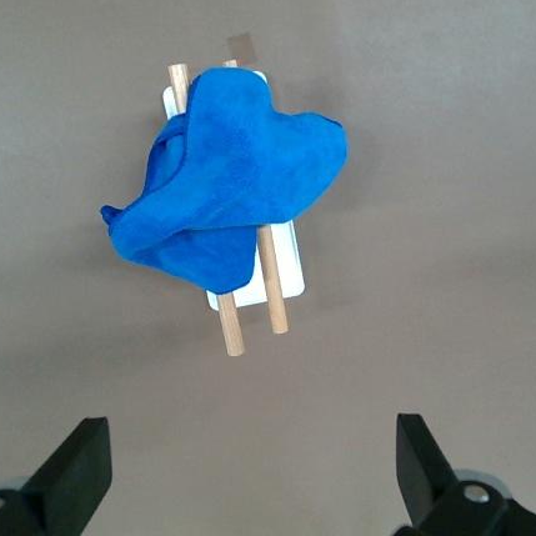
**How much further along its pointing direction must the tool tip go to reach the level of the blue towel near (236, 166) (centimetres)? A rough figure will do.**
18 cm

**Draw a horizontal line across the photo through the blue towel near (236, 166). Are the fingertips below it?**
Yes

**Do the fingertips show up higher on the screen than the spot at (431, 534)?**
Yes

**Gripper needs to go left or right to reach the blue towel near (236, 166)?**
Left

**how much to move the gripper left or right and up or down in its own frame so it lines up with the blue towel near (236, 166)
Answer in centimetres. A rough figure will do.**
Left by 2 cm, up by 10 cm

